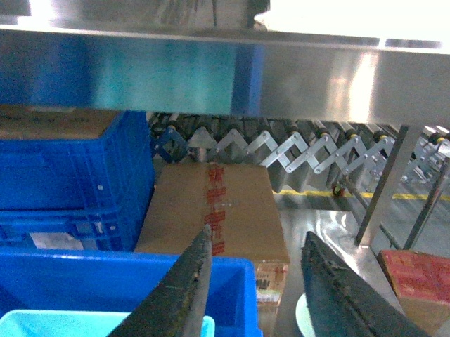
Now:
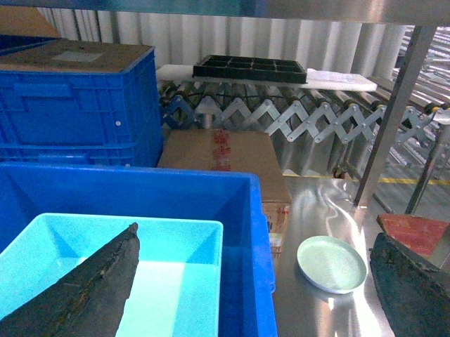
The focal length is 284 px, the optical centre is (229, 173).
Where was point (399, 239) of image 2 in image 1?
[401, 280]
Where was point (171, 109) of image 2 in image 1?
[163, 140]
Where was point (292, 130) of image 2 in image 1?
[291, 161]
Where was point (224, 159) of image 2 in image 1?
[219, 203]
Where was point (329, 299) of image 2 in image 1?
out of view
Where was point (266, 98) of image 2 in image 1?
[263, 129]
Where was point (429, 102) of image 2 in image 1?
[434, 132]
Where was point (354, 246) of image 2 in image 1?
hidden
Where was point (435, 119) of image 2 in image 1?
[440, 150]
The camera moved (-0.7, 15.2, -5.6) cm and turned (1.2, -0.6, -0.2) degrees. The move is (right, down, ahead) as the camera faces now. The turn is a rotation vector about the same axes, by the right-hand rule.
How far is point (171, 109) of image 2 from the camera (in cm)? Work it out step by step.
Match in image 1: (163, 140)
Lens distortion: small
Corrected for the turn = (163, 140) rotated by (-1.2, 0.6, 0.2) degrees = (166, 146)
Disparity in y = 146 - 109 = 37 px
Pixels from centre = 146 - 173 = -27 px
Depth = (focal length * move down - pixels from centre * move ahead) / disparity = (284 * 15.2 - (-27) * (-5.6)) / 37 = (4316.8 - 151.2) / 37 = 4165.6 / 37 = 112.6 cm
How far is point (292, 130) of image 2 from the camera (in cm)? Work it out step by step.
Match in image 1: (291, 161)
Lens distortion: small
Corrected for the turn = (291, 161) rotated by (-1.2, 0.6, 0.2) degrees = (294, 167)
Disparity in y = 167 - 130 = 37 px
Pixels from centre = 167 - 173 = -6 px
Depth = (focal length * move down - pixels from centre * move ahead) / disparity = (284 * 15.2 - (-6) * (-5.6)) / 37 = (4316.8 - 33.6) / 37 = 4283.2 / 37 = 115.8 cm
